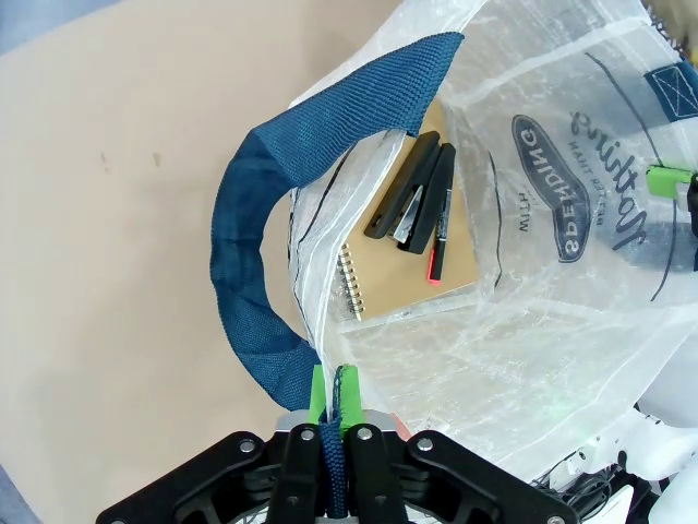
pixel x=409, y=67 camera range (centimetres) = 12.5
distance camera to pixel x=16, y=306 (centimetres) = 31.2
distance from camera to pixel x=32, y=254 (centimetres) = 31.2
pixel x=369, y=25 distance from lens (centimetres) = 36.6
dist pixel x=32, y=254 to pixel x=369, y=25 (centimetres) = 43.5
pixel x=203, y=373 depth value (centimetres) = 38.2
pixel x=53, y=480 depth estimate (centimetres) = 34.5
